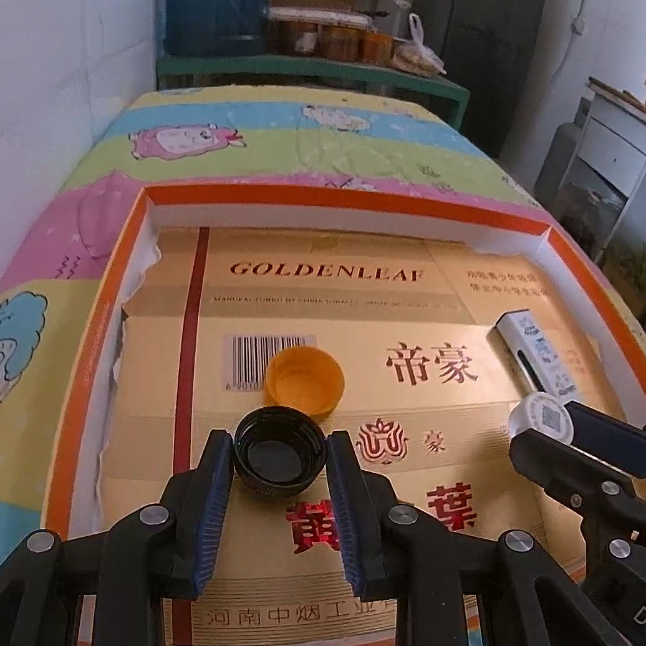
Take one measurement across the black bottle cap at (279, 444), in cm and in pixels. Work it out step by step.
True span ~ 3.1 cm
Endpoints: (279, 406), (279, 497)
Apparent span = 497 - 406 = 91 px
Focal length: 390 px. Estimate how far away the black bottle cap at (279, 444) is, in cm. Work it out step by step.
Distance = focal length * true span / apparent span = 390 * 3.1 / 91 = 13.3 cm
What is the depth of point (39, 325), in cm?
17.2
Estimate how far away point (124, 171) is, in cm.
29.2
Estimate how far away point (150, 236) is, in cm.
21.9
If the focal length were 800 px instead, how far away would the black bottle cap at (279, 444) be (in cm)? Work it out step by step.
Distance = focal length * true span / apparent span = 800 * 3.1 / 91 = 27.3 cm
